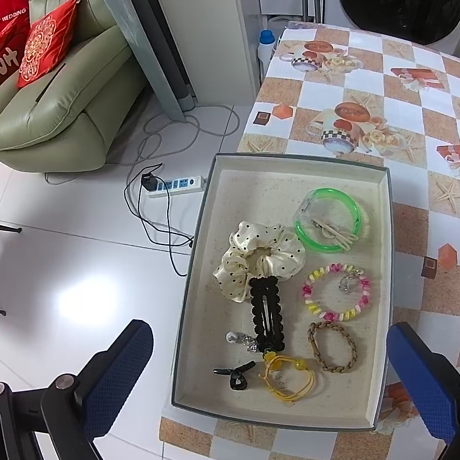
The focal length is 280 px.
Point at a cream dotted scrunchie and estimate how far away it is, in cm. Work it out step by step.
Position in the image: (259, 259)
Edge pixels: (239, 224), (267, 277)
Size in pixels = √((267 - 239)² + (277 - 224)²) = 60 px
Physical size ≈ 6.1 cm
Distance = focal length · physical size / size in pixels = 280 · 6.1 / 60 = 28.5 cm
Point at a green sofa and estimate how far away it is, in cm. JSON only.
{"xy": [57, 105], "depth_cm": 56.2}
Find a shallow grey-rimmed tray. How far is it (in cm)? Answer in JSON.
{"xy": [390, 250], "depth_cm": 27.9}
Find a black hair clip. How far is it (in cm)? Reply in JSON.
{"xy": [265, 313], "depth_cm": 27.9}
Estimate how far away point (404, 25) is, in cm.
73.8
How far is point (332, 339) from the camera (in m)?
0.281
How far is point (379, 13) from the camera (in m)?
0.730
